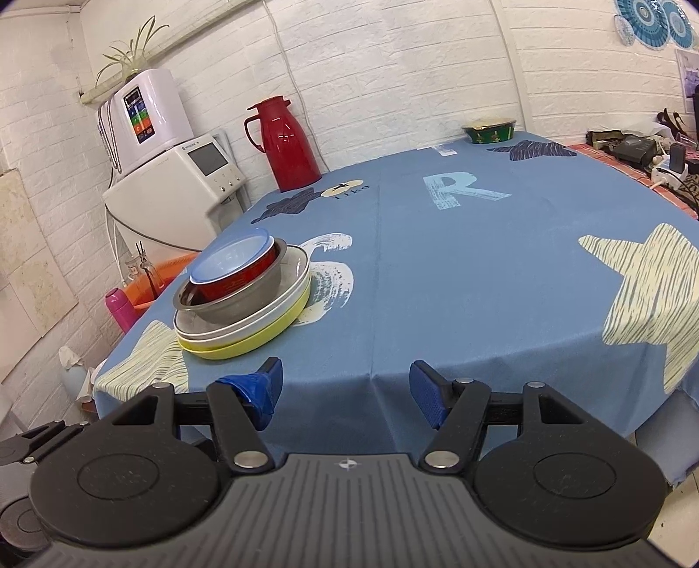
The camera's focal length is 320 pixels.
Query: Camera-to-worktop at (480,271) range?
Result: 0.302 meters.
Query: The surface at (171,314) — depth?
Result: 0.457 meters.
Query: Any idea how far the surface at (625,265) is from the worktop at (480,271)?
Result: 0.154 meters.
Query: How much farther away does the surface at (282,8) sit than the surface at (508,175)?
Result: 0.223 meters.
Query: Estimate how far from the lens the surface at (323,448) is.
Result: 0.267 meters.
